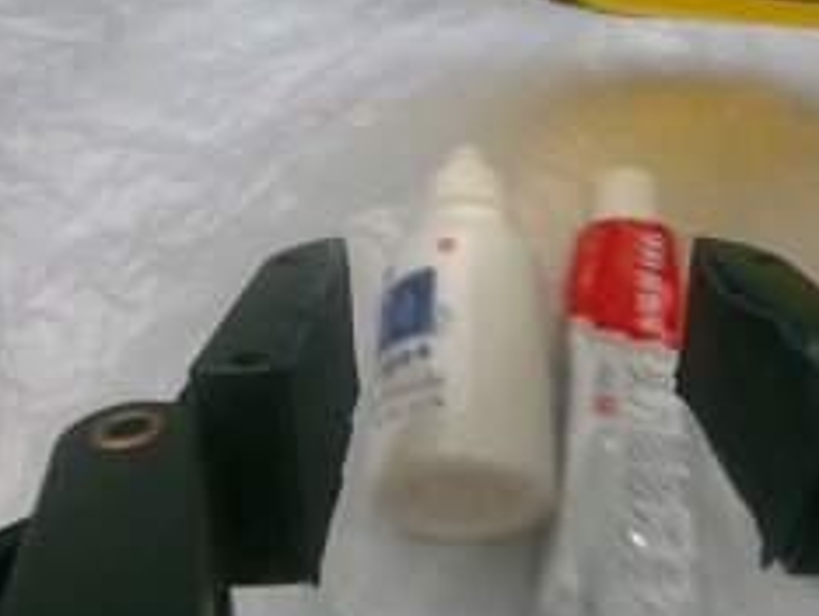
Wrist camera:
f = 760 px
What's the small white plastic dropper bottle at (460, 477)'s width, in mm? Around 30 millimeters.
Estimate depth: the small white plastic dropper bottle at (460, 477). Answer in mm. Around 123 millimeters.
